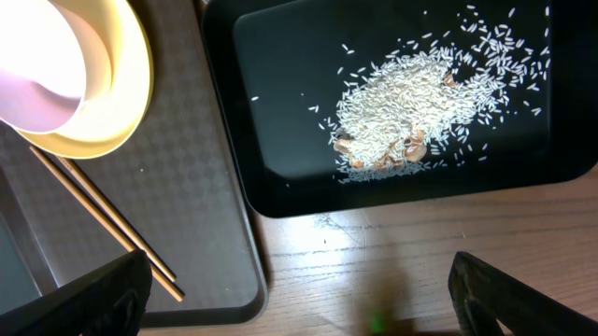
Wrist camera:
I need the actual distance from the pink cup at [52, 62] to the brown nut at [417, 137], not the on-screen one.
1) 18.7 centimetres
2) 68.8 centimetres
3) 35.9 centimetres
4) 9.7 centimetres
3)
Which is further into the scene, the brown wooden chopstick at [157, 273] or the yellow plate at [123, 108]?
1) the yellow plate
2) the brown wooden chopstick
2)
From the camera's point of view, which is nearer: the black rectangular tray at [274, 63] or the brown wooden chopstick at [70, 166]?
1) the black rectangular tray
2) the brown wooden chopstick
1)
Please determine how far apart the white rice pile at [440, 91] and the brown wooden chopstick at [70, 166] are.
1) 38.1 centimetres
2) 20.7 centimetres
1)
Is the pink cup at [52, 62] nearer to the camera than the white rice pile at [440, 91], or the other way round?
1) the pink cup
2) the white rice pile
2)
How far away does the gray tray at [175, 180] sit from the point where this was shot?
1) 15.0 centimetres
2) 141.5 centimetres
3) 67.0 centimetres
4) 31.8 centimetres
4)
